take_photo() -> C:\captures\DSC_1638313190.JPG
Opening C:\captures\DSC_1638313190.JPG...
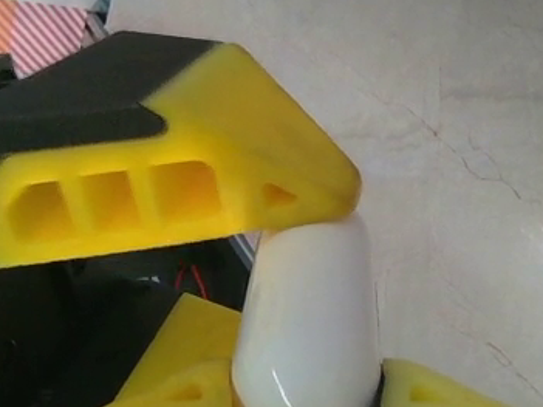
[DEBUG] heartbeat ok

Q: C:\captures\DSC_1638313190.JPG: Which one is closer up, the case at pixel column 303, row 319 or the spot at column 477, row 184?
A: the case at pixel column 303, row 319
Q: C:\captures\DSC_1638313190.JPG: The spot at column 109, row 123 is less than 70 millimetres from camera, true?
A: no
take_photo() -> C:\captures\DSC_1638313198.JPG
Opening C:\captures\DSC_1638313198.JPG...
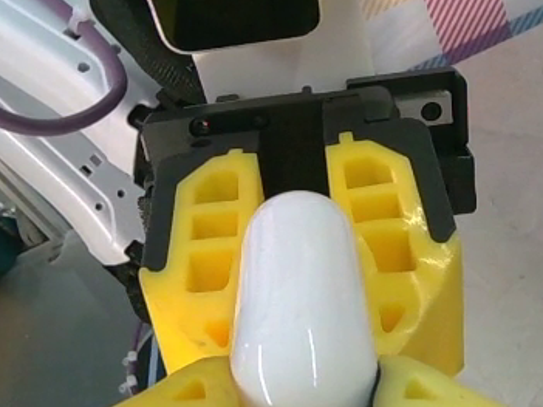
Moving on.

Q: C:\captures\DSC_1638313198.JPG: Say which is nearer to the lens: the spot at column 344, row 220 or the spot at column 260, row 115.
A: the spot at column 344, row 220
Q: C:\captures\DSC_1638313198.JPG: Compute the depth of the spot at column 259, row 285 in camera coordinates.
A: approx. 90 millimetres
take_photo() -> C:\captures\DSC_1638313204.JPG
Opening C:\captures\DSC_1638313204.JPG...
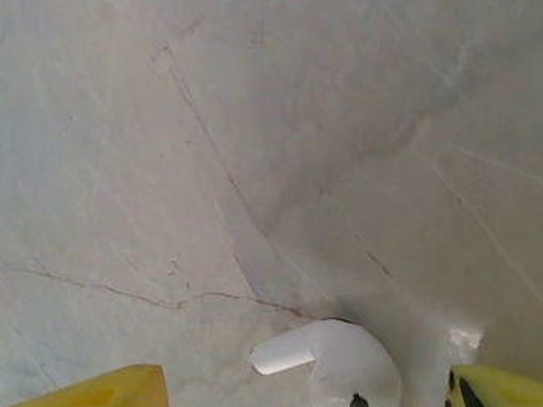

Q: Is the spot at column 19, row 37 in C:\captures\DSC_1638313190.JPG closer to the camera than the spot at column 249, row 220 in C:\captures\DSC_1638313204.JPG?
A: no
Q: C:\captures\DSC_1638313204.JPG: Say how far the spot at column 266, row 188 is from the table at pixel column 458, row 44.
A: approx. 46 millimetres
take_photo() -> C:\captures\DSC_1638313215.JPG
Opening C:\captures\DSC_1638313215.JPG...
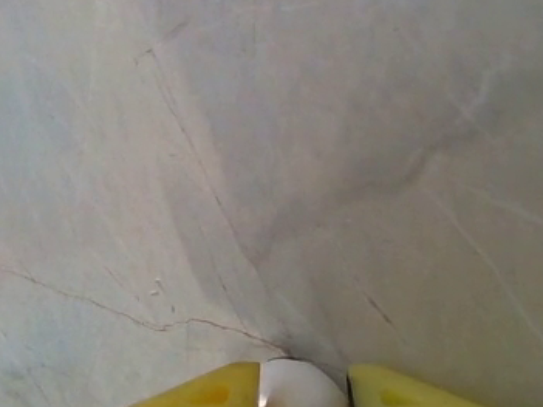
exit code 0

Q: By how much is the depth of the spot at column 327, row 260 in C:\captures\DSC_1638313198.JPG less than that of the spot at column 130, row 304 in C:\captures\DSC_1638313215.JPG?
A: 48 millimetres
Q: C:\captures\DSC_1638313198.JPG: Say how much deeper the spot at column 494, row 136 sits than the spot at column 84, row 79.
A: approx. 265 millimetres
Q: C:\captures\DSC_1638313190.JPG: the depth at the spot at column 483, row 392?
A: approx. 267 millimetres
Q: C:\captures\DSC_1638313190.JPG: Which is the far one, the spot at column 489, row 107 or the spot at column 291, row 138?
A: the spot at column 489, row 107
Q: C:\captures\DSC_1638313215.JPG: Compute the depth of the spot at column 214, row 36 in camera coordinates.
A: approx. 96 millimetres
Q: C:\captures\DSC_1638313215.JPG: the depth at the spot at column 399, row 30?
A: approx. 74 millimetres
